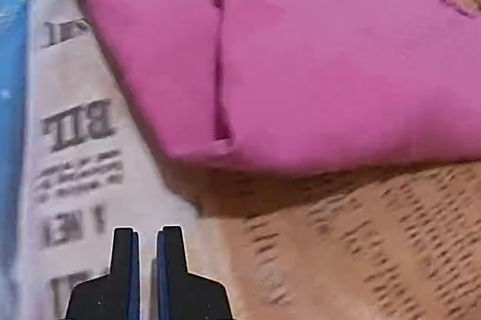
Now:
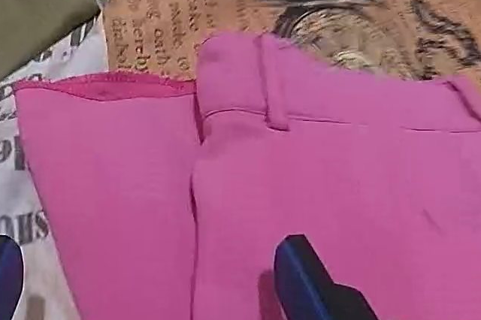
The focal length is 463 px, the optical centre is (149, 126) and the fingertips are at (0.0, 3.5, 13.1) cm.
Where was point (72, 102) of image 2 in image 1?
out of view
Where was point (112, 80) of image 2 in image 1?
out of view
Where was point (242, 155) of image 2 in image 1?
out of view
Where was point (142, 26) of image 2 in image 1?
out of view
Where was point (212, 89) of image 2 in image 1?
out of view
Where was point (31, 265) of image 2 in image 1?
[69, 54]
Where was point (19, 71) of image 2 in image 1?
out of view
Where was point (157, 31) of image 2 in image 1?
out of view
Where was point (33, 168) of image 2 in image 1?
out of view
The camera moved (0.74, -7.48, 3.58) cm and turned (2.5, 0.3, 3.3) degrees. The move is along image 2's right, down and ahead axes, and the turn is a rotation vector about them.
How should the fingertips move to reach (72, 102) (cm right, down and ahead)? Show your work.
Same point in image 1: out of view, so can't triangulate
Estimated depth ≈ 19.8 cm
Right of the camera = (x - centre x) × depth / focal length = (72 - 149) × 19.8 / 463 = -3.3 cm
Down from the camera = (y - centre y) × depth / focal length = (102 - 126) × 19.8 / 463 = -1.0 cm
From the fingertips = (right, down, depth) - fingertips = (-3.3, -1.0, 19.8) - (0.0, 3.5, 13.1) = (-3.3, -4.5, 6.7) cm
Is that point where the fingertips would close? no
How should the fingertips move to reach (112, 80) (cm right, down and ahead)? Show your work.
Same point in image 1: out of view, so can't triangulate
Estimated depth ≈ 21.3 cm
Right of the camera = (x - centre x) × depth / focal length = (112 - 149) × 21.3 / 463 = -1.7 cm
Down from the camera = (y - centre y) × depth / focal length = (80 - 126) × 21.3 / 463 = -2.1 cm
From the fingertips = (right, down, depth) - fingertips = (-1.7, -2.1, 21.3) - (0.0, 3.5, 13.1) = (-1.7, -5.6, 8.2) cm
Is that point where the fingertips would close? no
